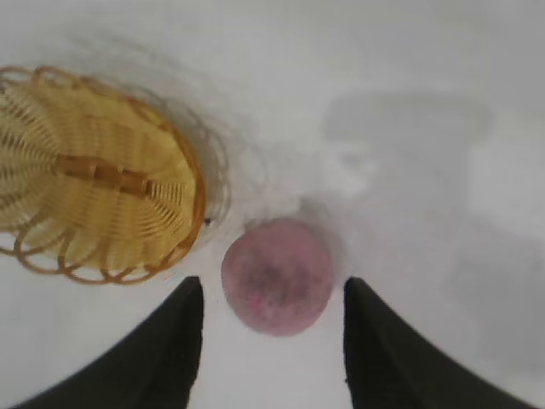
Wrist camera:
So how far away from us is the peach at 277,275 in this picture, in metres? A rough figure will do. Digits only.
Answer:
0.21
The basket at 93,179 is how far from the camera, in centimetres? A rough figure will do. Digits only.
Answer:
28
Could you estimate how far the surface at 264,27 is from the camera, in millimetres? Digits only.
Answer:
247
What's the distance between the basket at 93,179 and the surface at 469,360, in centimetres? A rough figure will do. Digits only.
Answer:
24
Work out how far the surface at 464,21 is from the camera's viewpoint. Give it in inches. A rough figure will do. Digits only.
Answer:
9
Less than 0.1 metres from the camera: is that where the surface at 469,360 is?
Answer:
nope
